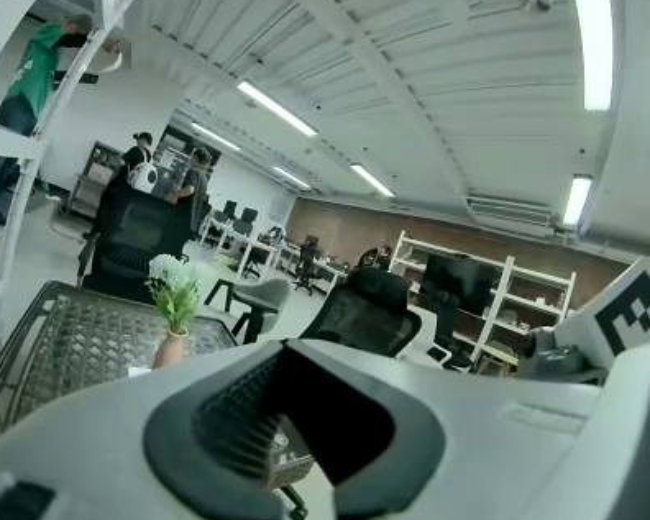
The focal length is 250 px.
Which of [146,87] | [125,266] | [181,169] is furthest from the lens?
[181,169]

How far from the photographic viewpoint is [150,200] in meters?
1.17

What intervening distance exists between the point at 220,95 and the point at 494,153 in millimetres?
4258

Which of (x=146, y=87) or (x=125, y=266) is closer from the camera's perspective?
(x=125, y=266)

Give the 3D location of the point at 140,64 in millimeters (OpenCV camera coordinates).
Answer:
(-2909, -3171, 2528)

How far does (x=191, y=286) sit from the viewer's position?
0.45m

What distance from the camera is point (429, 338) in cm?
280.6

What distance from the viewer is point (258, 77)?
2.69 metres

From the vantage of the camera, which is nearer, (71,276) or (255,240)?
(71,276)

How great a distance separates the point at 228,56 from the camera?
2.34 m

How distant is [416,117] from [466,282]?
2639 mm

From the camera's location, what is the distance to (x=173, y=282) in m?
0.41

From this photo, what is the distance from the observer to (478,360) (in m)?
3.50

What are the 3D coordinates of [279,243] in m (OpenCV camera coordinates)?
(-0.803, -0.289, 4.387)

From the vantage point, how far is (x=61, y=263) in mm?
1608

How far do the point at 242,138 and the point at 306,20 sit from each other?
3286 mm

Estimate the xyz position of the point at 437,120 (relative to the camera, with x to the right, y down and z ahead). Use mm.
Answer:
(1372, -1561, 2561)

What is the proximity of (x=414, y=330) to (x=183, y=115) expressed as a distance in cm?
540.7

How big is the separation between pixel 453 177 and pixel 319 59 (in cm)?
247.2

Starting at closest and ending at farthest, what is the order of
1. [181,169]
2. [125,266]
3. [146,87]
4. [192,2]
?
[125,266]
[192,2]
[146,87]
[181,169]

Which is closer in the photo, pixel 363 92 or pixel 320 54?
pixel 320 54

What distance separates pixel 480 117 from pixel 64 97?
3215mm

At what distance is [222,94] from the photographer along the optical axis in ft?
10.88
